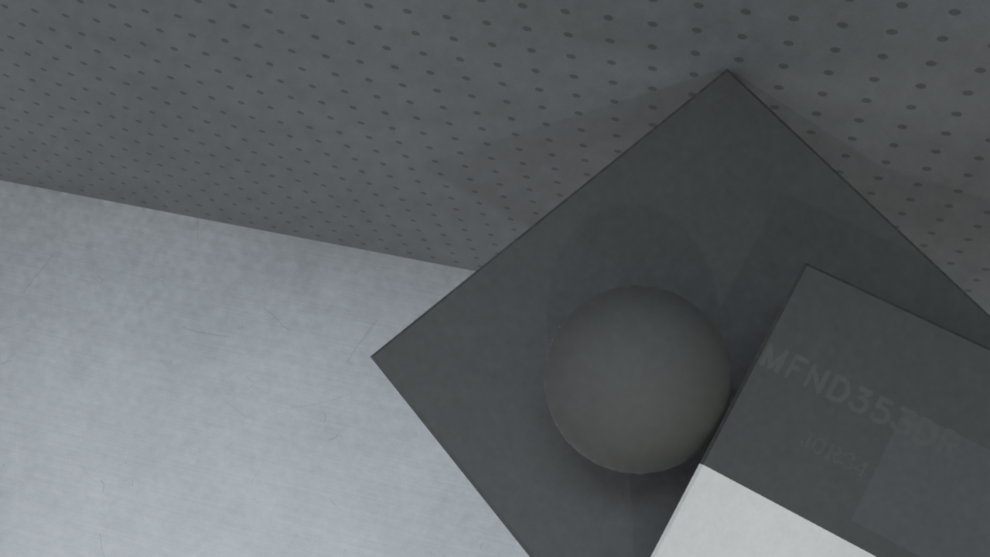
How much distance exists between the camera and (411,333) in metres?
0.272

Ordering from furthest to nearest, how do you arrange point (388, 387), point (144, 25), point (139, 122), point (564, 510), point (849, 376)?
point (388, 387) > point (139, 122) > point (144, 25) > point (564, 510) > point (849, 376)

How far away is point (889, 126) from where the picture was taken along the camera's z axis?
0.294 meters

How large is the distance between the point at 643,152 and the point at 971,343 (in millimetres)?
91

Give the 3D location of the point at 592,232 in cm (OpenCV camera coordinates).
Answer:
(2.4, -1.1, 27.4)

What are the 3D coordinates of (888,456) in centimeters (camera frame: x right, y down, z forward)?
(7.7, 3.5, 22.1)

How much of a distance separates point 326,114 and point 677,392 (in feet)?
0.642

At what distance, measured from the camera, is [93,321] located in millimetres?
519

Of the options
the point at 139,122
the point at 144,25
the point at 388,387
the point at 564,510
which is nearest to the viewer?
the point at 564,510

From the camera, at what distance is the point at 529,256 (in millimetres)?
274

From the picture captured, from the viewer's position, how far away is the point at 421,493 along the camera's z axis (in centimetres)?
47.3

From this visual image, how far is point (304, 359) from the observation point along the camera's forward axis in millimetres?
499

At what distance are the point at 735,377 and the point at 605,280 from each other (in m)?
0.038

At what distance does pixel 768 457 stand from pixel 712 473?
1.1cm

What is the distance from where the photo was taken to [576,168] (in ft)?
1.207

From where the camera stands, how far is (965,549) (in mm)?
214

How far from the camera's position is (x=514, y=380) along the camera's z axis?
265 mm

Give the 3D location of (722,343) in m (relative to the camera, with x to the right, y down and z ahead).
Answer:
(0.047, 0.013, 0.233)

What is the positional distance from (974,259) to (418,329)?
0.635 ft

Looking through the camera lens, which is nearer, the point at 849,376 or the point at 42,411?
the point at 849,376

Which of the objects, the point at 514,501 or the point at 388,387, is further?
the point at 388,387

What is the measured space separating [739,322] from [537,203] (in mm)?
154

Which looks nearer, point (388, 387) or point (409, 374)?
point (409, 374)
